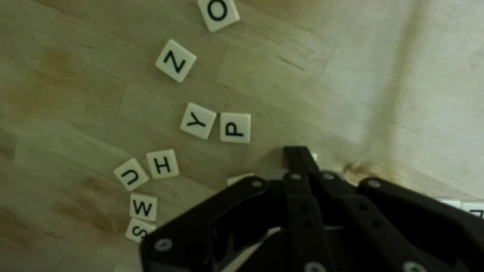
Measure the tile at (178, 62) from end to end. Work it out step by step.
Actual span ≈ 1.9 cm
Opposite edges: (162, 51), (189, 70)
Span in pixels = √((189 − 162)² + (70 − 51)²) = 33 px
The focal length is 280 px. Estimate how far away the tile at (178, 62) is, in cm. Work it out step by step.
Depth = focal length × actual span / span in pixels = 280 × 1.9 / 33 = 16.1 cm
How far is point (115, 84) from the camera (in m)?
0.177
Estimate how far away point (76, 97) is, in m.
0.183
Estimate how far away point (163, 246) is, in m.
0.085
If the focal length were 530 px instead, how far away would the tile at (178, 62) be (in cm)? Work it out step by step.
Depth = focal length × actual span / span in pixels = 530 × 1.9 / 33 = 30.5 cm
